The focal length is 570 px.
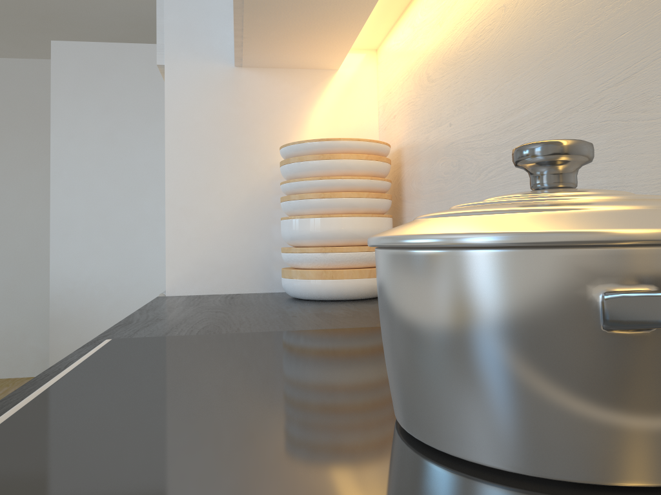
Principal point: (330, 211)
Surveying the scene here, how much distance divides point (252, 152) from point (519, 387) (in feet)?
4.21

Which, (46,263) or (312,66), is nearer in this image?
(312,66)

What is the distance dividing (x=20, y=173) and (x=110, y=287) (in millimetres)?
1911

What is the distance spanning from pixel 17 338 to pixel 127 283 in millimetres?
1838

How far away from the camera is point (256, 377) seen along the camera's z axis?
1.77 ft

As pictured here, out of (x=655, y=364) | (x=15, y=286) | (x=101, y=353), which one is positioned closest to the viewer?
(x=655, y=364)

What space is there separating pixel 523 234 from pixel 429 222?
0.25 ft

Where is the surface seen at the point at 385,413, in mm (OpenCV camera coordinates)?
(40, 149, 420)

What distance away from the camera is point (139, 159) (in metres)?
3.69

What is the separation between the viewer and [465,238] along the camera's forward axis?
301mm

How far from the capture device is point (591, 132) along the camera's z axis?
2.06 feet

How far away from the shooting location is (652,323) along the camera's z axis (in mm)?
251

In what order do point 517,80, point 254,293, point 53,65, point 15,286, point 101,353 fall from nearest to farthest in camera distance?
point 101,353 < point 517,80 < point 254,293 < point 53,65 < point 15,286

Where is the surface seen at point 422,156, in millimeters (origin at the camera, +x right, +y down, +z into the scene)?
(194, -115, 1204)

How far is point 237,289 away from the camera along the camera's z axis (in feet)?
4.88

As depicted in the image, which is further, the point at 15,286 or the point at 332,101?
the point at 15,286

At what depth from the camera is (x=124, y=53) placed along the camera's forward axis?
12.2 feet

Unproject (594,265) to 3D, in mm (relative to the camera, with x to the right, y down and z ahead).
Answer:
(128, 26, 277)

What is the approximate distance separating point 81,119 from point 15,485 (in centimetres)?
371

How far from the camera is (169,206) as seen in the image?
1.47 m

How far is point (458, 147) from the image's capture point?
3.30 ft

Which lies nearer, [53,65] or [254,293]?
[254,293]

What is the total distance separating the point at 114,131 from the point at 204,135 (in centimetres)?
245
